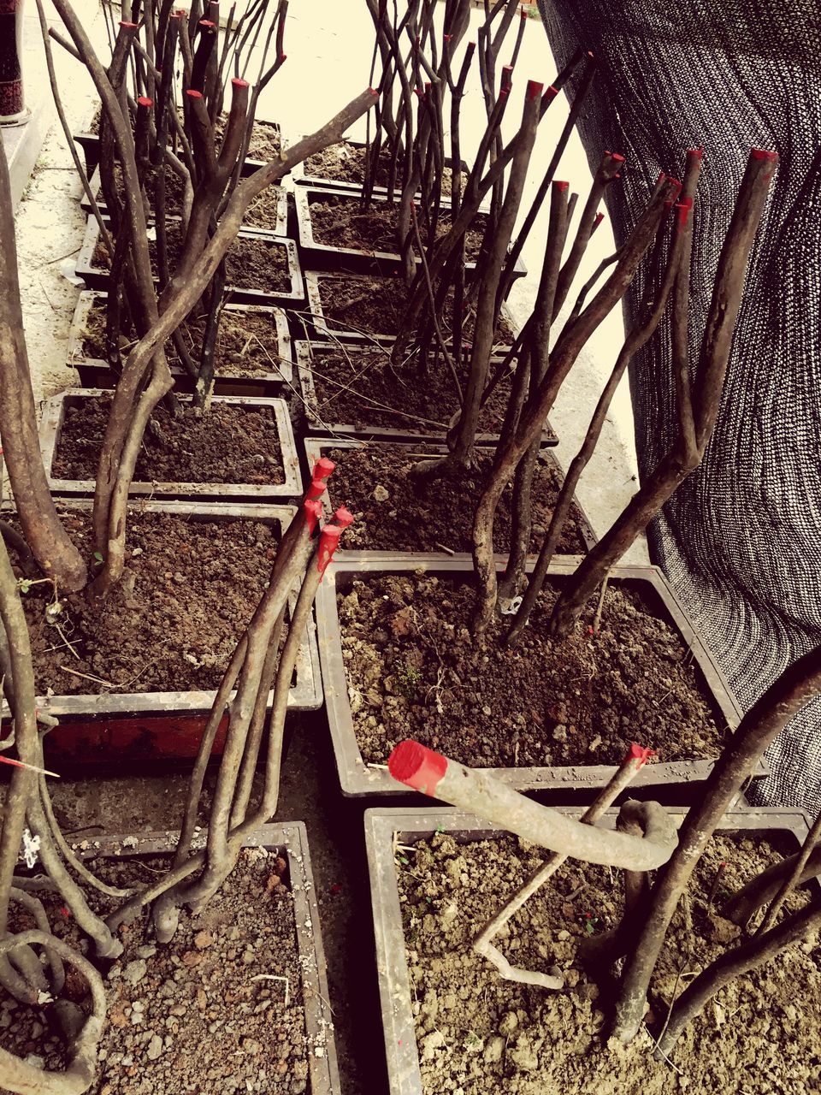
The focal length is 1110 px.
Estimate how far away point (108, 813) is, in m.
0.974
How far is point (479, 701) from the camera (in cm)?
99.2
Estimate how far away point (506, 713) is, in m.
0.991
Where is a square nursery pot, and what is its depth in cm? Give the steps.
Position in the image: (516, 778)
Opposite edges: (320, 657), (737, 707)
Apparent size = sqrt((737 - 320)^2 + (707 - 657)^2) = 420 px
Real size ≈ 37.0 cm
Distance from the camera = focal length * real size / apparent size = 1110 * 37.0 / 420 = 97.8 cm
